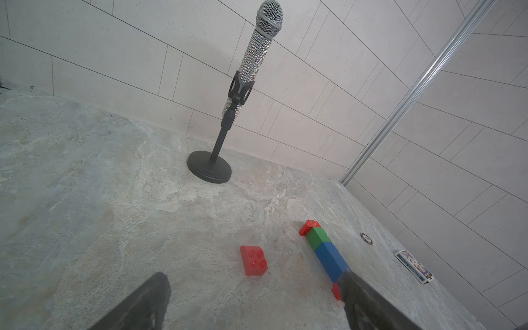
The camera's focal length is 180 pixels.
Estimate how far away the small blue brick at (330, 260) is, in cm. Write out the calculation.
True size ≈ 4.4 cm
Edge pixels: (323, 266), (340, 254)
Apparent size = √((340 - 323)² + (266 - 254)²) = 21 px
Distance = focal length × true size / apparent size = 180 × 4.4 / 21 = 37.7 cm
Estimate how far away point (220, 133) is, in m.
0.427
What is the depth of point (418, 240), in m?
0.666
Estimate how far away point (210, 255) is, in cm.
28.4
